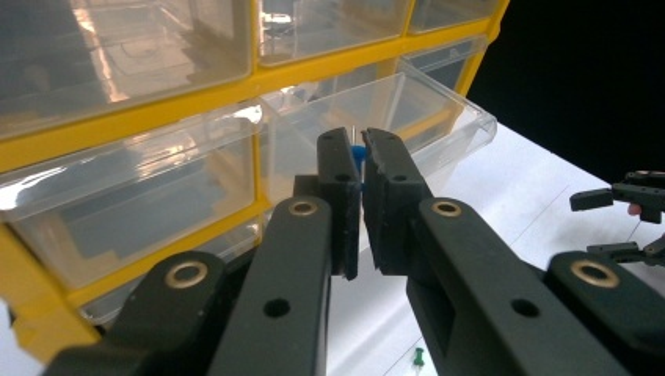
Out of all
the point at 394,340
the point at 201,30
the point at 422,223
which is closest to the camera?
the point at 422,223

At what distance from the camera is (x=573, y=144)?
90.3 centimetres

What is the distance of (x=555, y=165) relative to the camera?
538 mm

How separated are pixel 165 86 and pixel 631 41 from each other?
3.214 feet

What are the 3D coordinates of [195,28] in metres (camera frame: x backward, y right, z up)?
(-0.149, -0.061, 0.070)

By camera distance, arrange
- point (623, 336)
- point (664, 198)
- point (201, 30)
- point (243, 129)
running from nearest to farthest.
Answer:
point (623, 336) → point (201, 30) → point (243, 129) → point (664, 198)

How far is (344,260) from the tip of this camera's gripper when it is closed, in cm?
2.9

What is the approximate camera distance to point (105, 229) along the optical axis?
17.2 centimetres

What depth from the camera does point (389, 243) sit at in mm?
91

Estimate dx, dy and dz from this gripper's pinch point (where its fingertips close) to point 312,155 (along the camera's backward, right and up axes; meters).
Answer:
(-0.057, -0.014, 0.011)

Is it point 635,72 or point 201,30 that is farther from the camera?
point 635,72

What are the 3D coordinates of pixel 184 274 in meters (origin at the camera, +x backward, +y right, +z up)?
(-0.065, -0.028, -0.017)

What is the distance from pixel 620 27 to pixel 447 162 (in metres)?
0.87

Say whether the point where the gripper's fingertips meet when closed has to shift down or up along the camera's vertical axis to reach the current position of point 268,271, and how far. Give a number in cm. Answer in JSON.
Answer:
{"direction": "down", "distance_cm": 2.0}

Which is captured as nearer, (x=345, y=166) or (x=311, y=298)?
(x=311, y=298)

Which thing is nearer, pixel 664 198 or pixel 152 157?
pixel 152 157

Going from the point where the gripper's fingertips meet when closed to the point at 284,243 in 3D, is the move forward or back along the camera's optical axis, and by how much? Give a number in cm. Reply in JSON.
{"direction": "back", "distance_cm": 4.0}

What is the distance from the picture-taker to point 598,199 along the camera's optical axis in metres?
0.40

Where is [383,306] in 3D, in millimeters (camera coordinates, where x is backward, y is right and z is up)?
(-325, 49, -113)

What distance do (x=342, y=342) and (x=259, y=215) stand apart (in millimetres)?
141

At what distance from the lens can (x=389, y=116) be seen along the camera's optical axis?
262 mm

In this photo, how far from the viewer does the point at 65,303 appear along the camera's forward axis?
17.2cm

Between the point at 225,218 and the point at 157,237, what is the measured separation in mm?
42

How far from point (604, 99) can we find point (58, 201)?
1050 millimetres

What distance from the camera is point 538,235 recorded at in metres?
0.42

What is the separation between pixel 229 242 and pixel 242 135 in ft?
0.29

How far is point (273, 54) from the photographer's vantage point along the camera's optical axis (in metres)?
0.18
